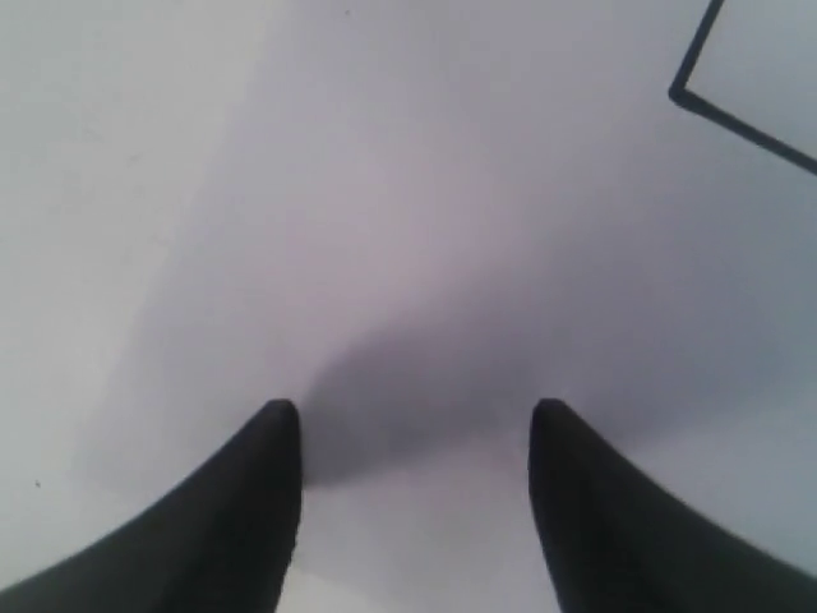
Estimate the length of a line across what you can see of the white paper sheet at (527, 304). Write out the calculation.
Physical size ≈ 12.5 cm
Endpoints: (217, 161), (763, 413)
Size in pixels = sqrt((763 - 217)^2 + (413 - 161)^2) = 601 px
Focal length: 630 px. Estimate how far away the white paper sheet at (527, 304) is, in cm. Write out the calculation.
Distance from the camera = focal length * physical size / size in pixels = 630 * 12.5 / 601 = 13.1 cm
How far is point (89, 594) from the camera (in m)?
0.061
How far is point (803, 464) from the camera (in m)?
0.134
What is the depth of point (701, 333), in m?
0.132
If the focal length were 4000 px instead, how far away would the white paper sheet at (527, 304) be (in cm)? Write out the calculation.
Distance from the camera = focal length * physical size / size in pixels = 4000 * 12.5 / 601 = 83.2 cm
